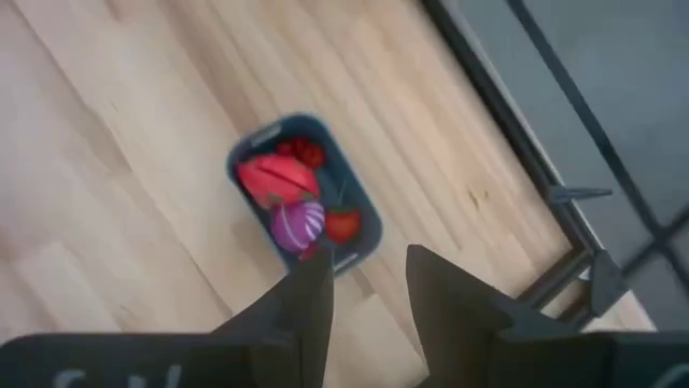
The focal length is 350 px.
Prompt: Pixel [394, 30] and pixel [224, 240]: which one is nearer to the camera? Reply in plain English.
Response: The closer one is pixel [224, 240].

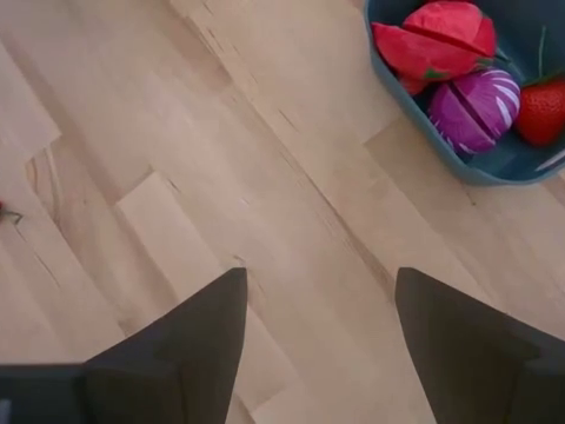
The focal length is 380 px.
Prompt: Pixel [349, 220] and pixel [210, 383]: which one is nearer to the camera? Reply in plain English.
Response: The closer one is pixel [210, 383].

